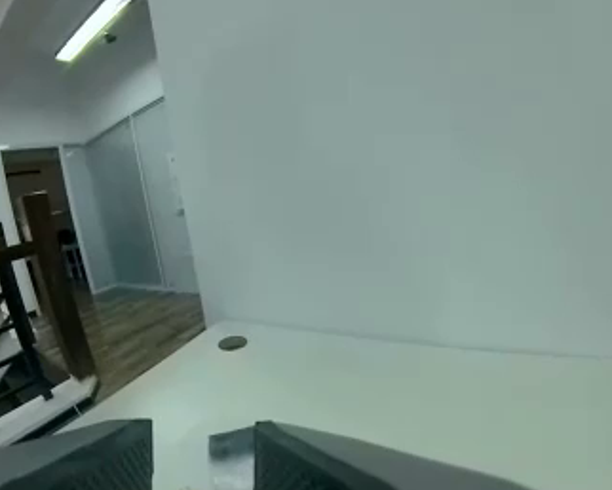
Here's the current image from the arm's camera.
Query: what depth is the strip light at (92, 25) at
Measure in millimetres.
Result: about 1892 mm
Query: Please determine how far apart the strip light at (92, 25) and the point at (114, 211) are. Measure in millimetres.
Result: about 2595 mm
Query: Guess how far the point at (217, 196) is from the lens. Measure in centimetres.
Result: about 61.6 cm
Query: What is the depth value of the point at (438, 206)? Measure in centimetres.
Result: about 47.3 cm
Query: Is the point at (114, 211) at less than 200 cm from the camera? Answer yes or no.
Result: no
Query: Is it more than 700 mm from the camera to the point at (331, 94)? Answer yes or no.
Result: no
